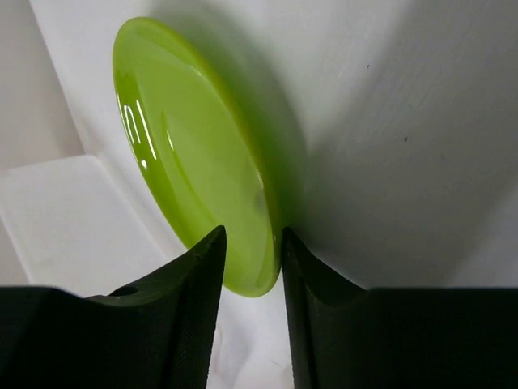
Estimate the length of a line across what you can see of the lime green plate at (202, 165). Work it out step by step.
Real size ≈ 14.2 cm
Opposite edges: (133, 18), (263, 293)
Size in pixels = √((263 - 133)² + (293 - 18)²) = 304 px
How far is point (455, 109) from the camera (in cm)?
6.7
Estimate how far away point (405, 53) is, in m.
0.070
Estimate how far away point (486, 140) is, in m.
0.065
